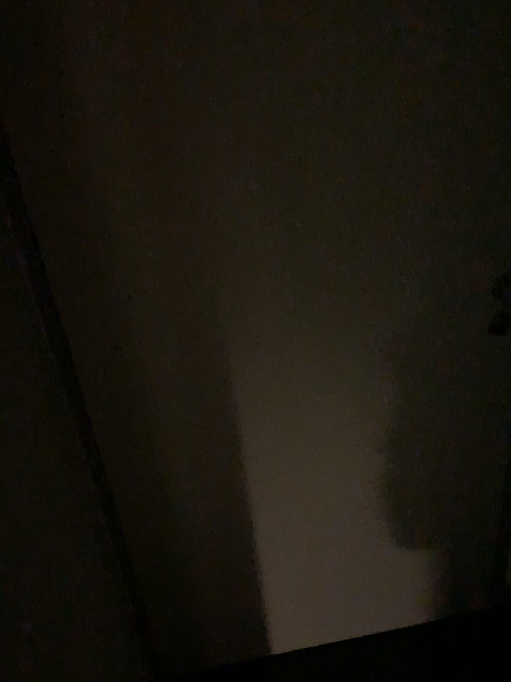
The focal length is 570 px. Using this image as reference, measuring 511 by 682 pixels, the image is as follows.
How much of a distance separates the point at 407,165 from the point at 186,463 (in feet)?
2.48

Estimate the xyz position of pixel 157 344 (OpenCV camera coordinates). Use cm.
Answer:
(-19, 2, 110)

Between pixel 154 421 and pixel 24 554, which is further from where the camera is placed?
pixel 154 421

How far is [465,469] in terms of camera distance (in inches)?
54.1

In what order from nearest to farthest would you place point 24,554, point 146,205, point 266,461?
point 24,554 → point 146,205 → point 266,461

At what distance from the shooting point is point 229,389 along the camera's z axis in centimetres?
117

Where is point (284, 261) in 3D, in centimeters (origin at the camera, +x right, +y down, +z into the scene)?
(6, -14, 106)

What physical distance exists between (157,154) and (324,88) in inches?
11.7

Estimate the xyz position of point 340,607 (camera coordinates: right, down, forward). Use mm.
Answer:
(232, 734, 1521)

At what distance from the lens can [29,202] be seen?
0.95m

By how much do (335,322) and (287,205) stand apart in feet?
0.85

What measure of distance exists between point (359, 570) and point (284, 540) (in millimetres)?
237

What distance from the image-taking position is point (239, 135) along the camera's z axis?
3.10 ft

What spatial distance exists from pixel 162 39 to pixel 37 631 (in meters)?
0.89

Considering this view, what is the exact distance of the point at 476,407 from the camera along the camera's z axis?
1273 millimetres

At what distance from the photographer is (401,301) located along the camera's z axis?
1128 millimetres

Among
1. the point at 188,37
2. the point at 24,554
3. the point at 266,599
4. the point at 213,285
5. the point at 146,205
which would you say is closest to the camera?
the point at 24,554

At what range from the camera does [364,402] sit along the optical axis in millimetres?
1229

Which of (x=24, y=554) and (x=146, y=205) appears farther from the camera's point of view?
(x=146, y=205)

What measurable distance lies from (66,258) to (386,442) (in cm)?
79

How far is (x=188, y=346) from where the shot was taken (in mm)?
1112

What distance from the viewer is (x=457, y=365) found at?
1.21 metres
